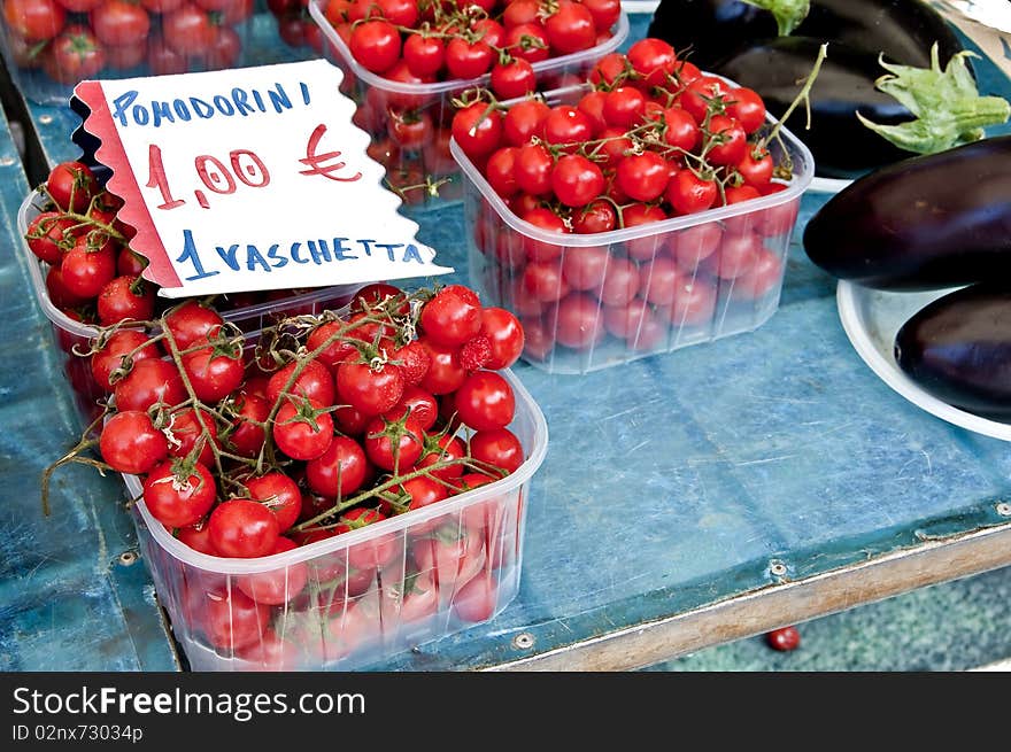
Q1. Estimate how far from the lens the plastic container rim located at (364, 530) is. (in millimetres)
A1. I'd estimate 657 millimeters.

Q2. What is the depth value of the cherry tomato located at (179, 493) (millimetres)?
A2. Its depth is about 640 millimeters.

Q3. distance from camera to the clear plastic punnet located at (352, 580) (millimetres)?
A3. 670 millimeters from the camera.

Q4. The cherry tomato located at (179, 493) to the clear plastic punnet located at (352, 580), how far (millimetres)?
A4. Estimated: 77 millimeters.

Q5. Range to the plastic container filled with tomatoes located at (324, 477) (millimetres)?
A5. Its depth is about 669 millimeters.

